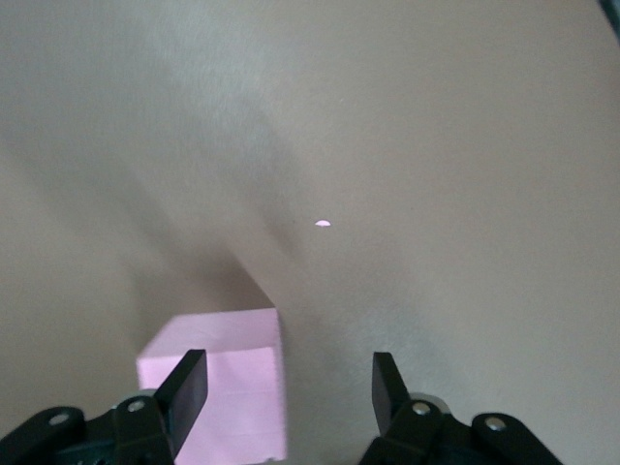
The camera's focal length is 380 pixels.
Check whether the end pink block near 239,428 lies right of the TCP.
No
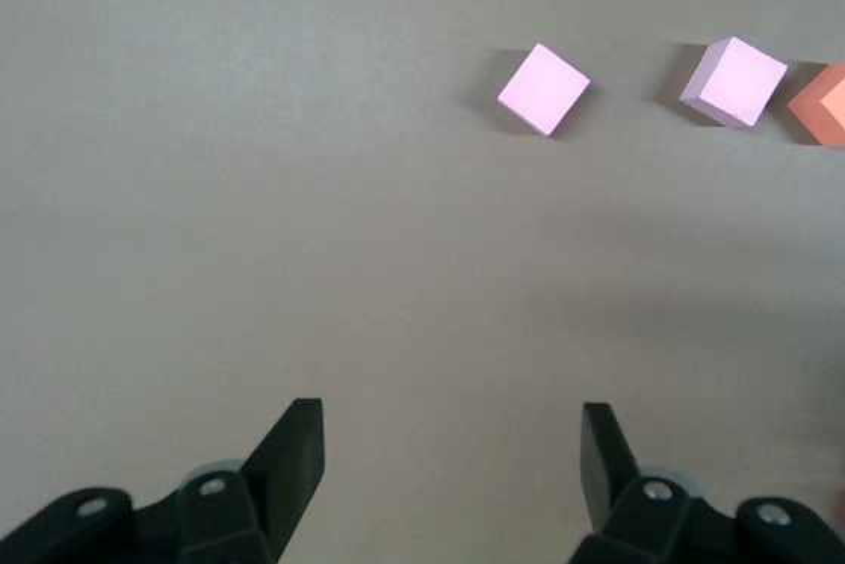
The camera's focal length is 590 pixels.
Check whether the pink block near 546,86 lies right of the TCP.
Yes
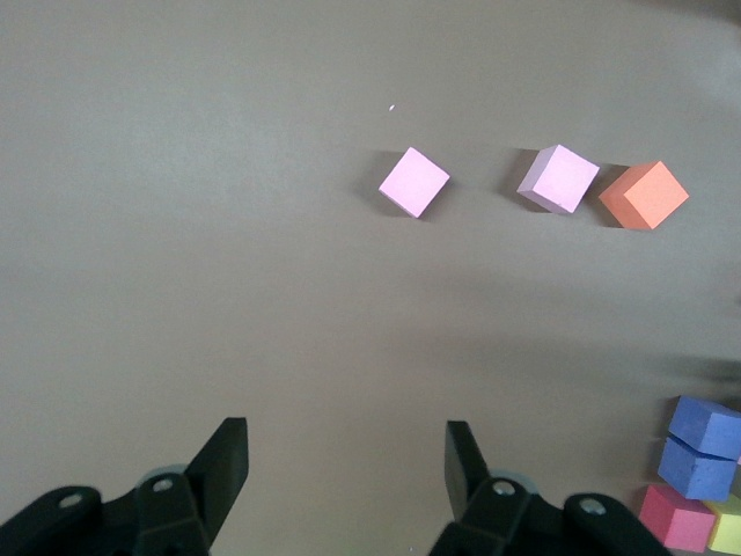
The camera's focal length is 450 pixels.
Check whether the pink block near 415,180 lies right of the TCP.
Yes
